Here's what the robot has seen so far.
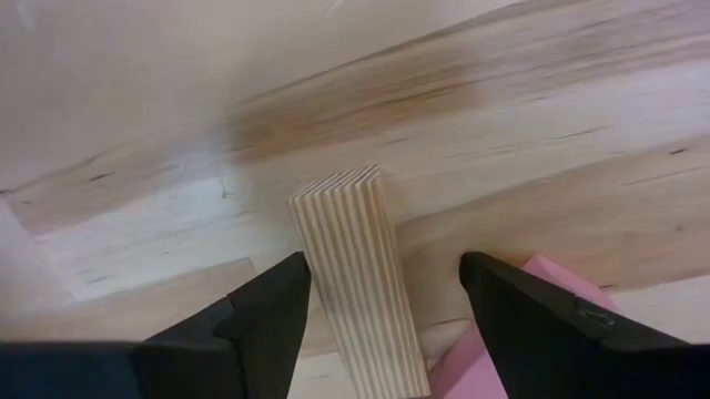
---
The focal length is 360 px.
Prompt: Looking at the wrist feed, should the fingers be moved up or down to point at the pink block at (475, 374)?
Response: down

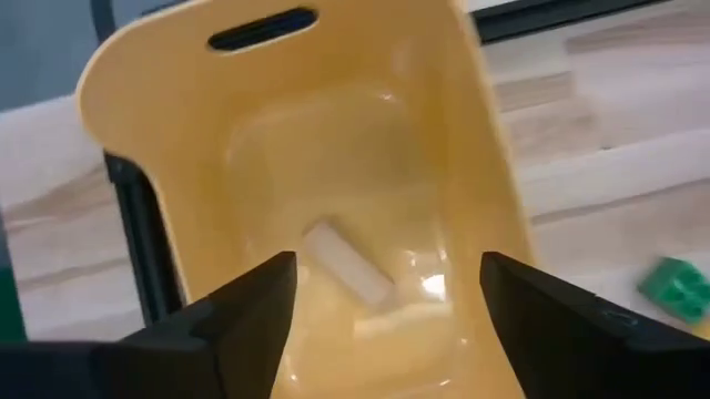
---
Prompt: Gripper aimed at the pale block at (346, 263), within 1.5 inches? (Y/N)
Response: N

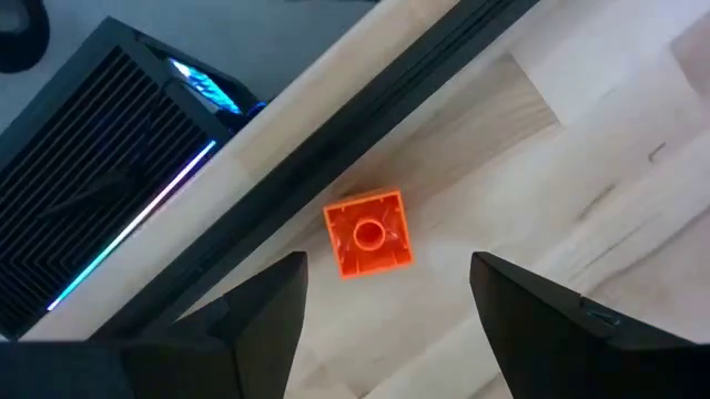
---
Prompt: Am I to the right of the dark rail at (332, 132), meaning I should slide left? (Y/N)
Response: Y

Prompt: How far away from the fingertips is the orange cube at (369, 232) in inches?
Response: 1.7 inches

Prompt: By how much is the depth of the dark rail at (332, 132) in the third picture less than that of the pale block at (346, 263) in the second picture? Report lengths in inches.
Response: 4.7 inches

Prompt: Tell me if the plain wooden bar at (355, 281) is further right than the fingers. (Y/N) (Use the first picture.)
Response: N

